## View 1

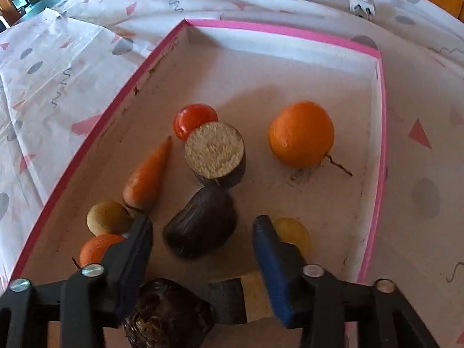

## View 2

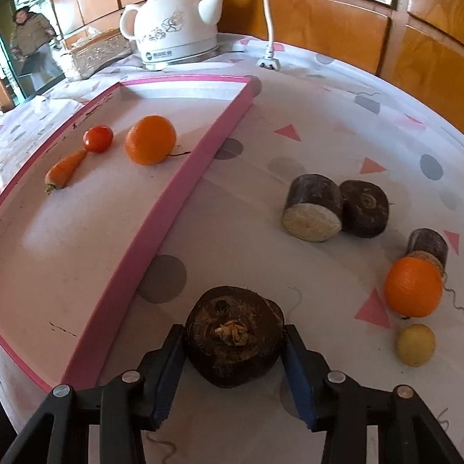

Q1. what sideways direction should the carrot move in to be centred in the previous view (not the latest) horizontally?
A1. right

